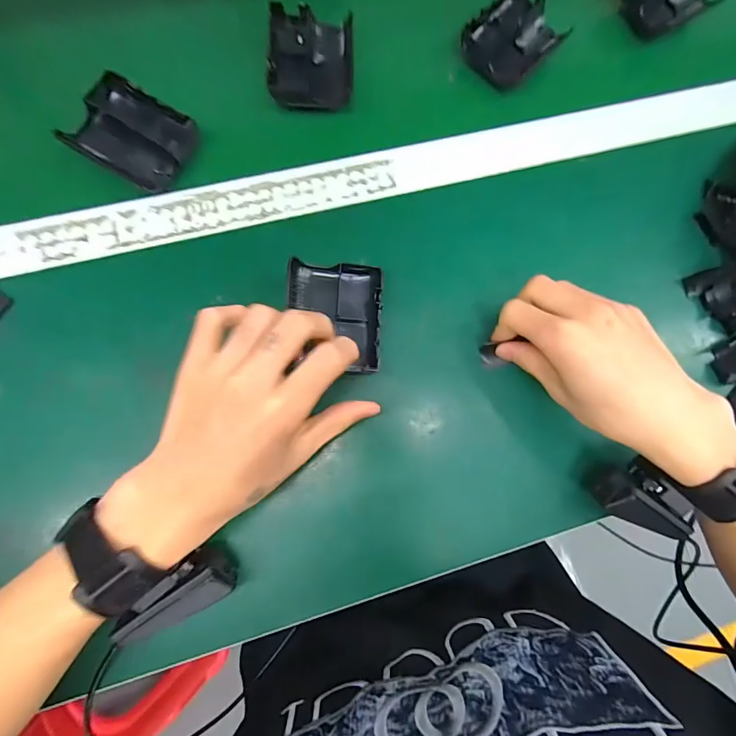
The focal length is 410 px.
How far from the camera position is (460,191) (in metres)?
0.353

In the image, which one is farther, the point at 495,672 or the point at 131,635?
the point at 131,635

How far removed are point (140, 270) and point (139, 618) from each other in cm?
24.4

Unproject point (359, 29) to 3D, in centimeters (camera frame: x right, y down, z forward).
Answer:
(-0.6, -36.7, 45.9)

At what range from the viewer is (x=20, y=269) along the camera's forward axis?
1.068 feet

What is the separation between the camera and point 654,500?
256mm

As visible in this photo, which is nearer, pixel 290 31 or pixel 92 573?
pixel 92 573

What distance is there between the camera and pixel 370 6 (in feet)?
1.476

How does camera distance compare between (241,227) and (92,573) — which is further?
(241,227)

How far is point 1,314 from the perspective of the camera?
1.036ft

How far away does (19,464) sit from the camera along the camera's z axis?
0.320 metres

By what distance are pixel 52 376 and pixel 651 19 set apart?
0.594 meters

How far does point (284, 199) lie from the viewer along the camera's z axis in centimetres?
34.2

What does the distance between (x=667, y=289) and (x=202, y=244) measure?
396 millimetres

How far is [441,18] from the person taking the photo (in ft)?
1.543

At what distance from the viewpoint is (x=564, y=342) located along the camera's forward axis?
242mm

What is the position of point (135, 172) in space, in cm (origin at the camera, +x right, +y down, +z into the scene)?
(-17.6, -14.9, 33.4)

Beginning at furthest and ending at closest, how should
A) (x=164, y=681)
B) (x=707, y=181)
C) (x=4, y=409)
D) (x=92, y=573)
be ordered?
(x=164, y=681) > (x=707, y=181) > (x=4, y=409) > (x=92, y=573)

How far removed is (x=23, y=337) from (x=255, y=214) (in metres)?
0.191

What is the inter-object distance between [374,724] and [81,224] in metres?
0.394

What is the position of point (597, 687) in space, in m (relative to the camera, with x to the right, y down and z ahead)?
(0.124, 0.171, 0.204)

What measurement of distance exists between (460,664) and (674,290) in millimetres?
341

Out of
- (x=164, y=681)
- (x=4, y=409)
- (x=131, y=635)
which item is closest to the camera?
(x=131, y=635)
